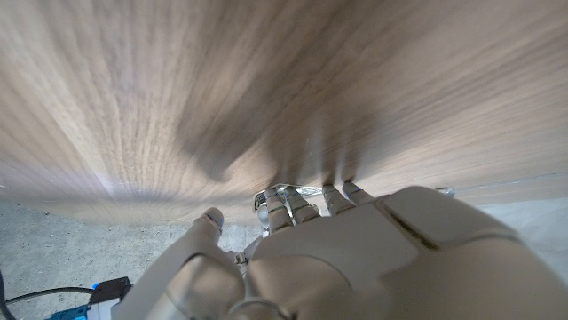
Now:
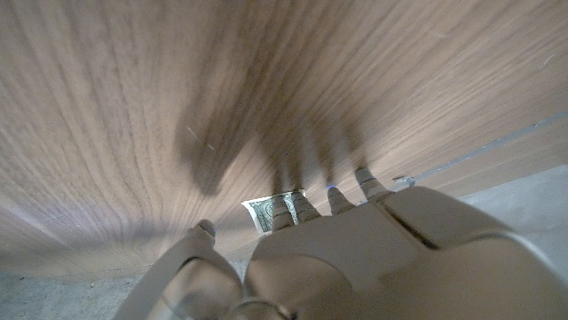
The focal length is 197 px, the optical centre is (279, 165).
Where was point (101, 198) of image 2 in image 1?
[178, 174]
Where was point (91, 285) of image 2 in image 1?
[109, 229]
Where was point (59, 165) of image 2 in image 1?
[169, 150]
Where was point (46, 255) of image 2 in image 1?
[92, 205]
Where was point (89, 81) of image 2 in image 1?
[261, 98]
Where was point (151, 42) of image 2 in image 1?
[346, 77]
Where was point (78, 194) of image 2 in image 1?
[163, 169]
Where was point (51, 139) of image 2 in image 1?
[183, 132]
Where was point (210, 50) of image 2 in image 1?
[390, 88]
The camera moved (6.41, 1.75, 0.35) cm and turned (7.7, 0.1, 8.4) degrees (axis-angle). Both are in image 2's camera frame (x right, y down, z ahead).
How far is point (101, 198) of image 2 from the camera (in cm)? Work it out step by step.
Same point in image 1: (178, 174)
Lens distortion: small
Corrected for the turn = (178, 174) rotated by (-7.7, -0.1, -8.4) degrees = (180, 216)
Parallax in x = 180 - 101 = 79 px
Pixels from centre = 180 - 279 = -99 px
Depth = (focal length * move right - pixels from centre * move ahead) / parallax = (197 * 6.41 - (-99) * 0.35) / 79 = (1262.77 - (-34.65)) / 79 = 1297.42 / 79 = 16.4 cm
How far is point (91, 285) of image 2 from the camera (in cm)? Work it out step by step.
Same point in image 1: (109, 229)
Lens distortion: small, but non-square pixels can throw off triangulation
Estimated depth ≈ 65.2 cm
